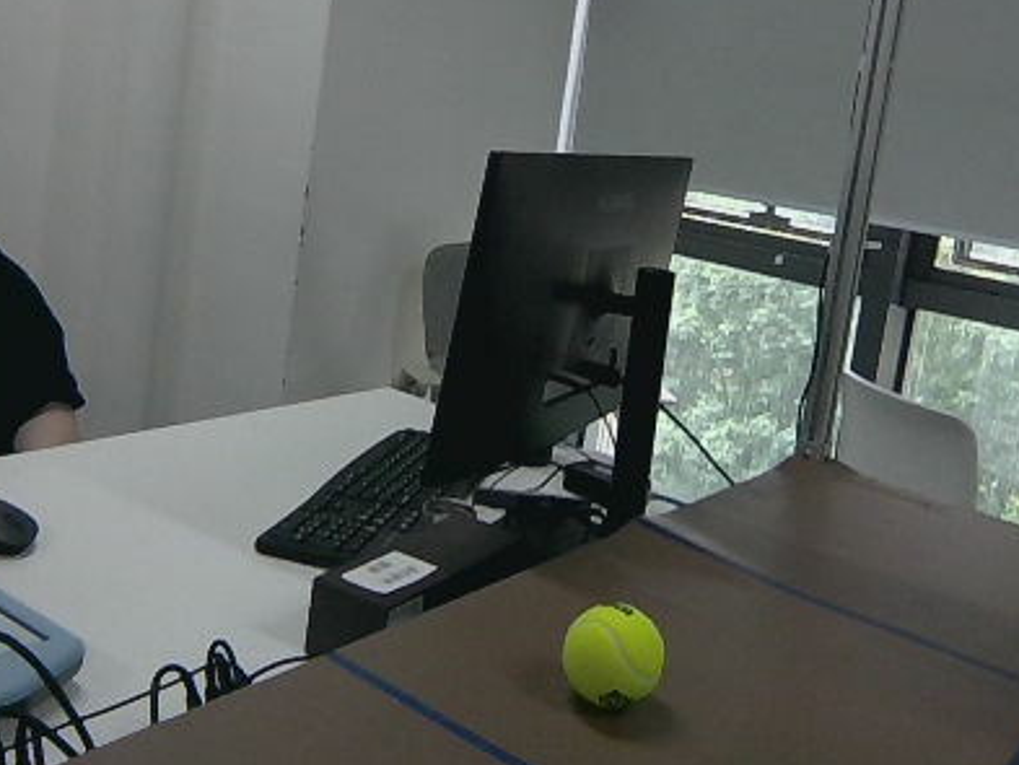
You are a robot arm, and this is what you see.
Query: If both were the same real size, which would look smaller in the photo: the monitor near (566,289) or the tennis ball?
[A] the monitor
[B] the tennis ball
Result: [A] the monitor
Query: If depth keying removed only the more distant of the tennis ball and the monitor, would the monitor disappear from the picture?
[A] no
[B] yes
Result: [B] yes
